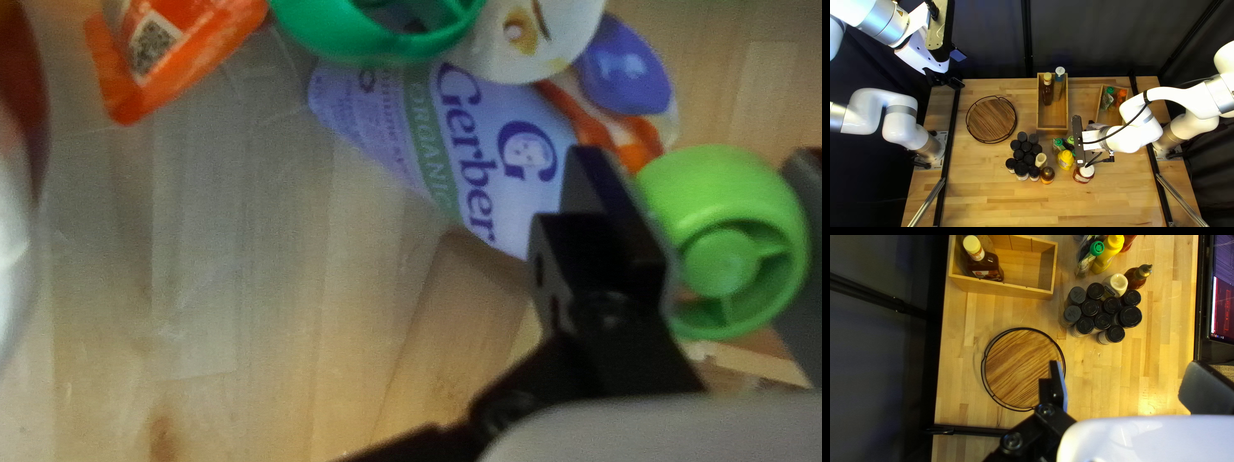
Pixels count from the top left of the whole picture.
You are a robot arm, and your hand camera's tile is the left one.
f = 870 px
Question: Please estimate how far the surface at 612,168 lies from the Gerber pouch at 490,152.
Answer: 0.04 metres.

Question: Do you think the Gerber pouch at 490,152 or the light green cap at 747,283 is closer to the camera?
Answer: The light green cap.

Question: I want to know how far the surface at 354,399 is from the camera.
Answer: 0.31 metres.

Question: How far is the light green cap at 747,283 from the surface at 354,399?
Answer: 0.18 metres.

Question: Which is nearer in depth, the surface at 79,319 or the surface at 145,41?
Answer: The surface at 145,41.

